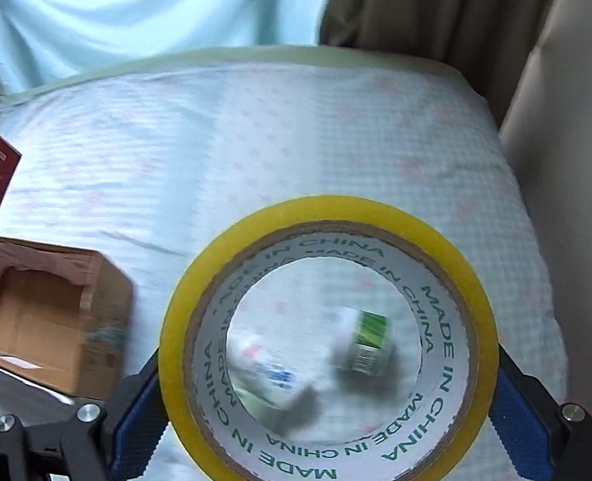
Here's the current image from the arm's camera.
1. Which of point (446, 312) and the green-labelled jar is at the front, depth-wise?
point (446, 312)
2. Point (384, 30) closer than the box at (44, 332)? Reply YES or NO.
NO
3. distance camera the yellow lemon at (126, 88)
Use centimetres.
no yellow lemon in this image
4. Locate a white bottle and estimate the distance from the camera (centimetres).
(272, 371), 33.6 cm
